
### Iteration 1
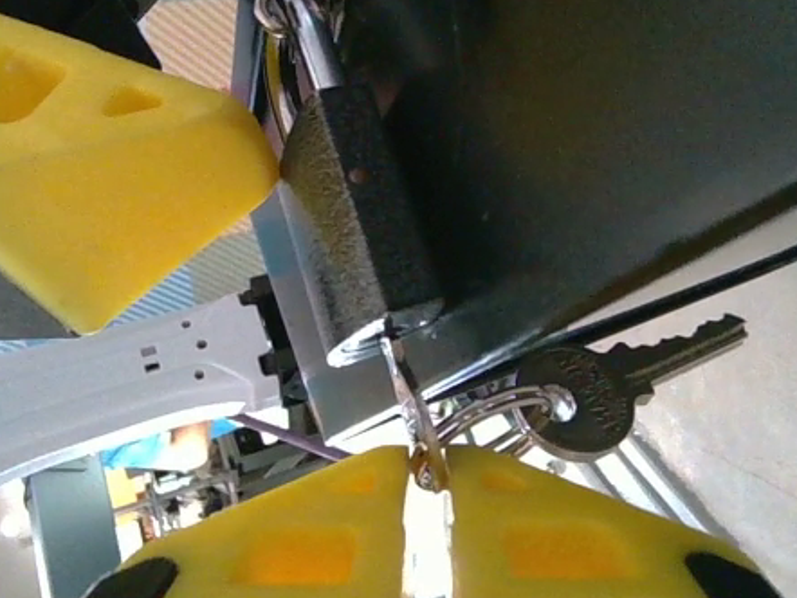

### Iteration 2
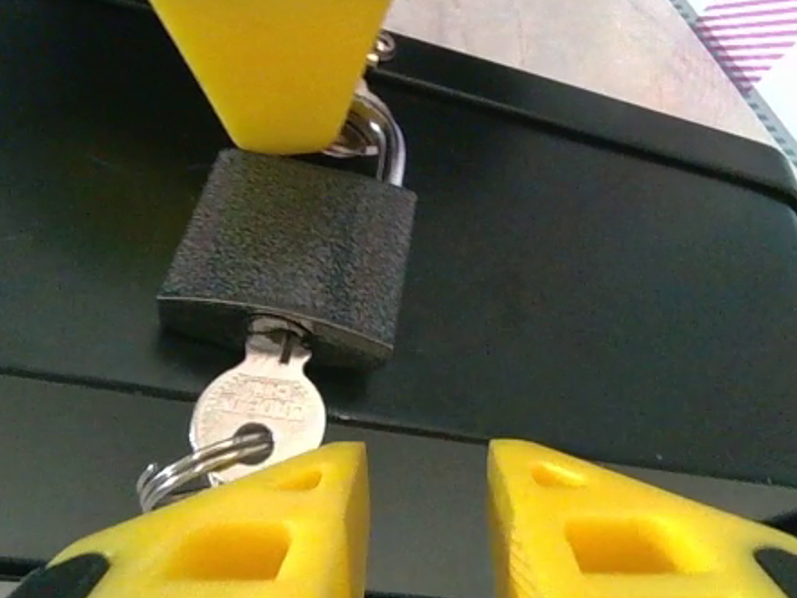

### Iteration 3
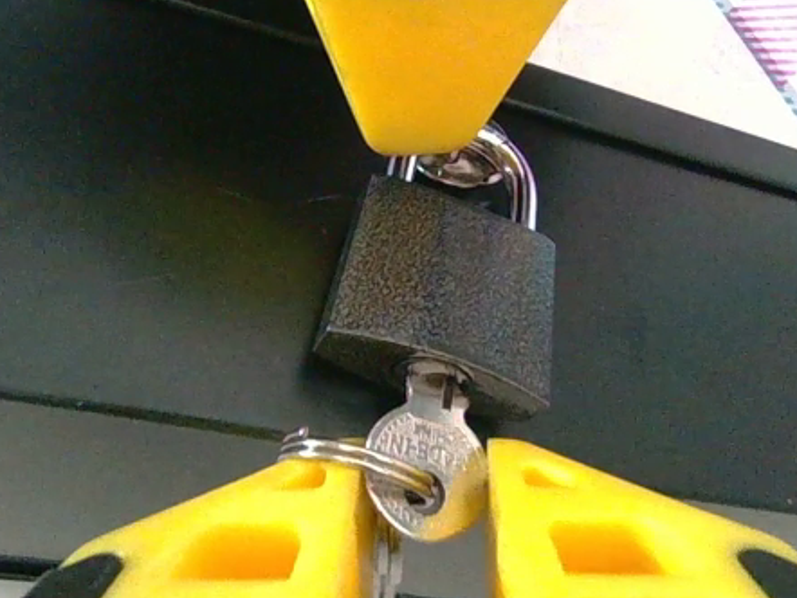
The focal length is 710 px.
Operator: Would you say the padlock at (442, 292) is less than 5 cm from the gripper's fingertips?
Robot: Yes.
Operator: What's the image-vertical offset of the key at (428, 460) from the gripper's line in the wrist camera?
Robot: Up: 1.0 cm.
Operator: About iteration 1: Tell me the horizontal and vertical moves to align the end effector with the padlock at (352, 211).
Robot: Left: 0.9 cm, up: 3.6 cm.
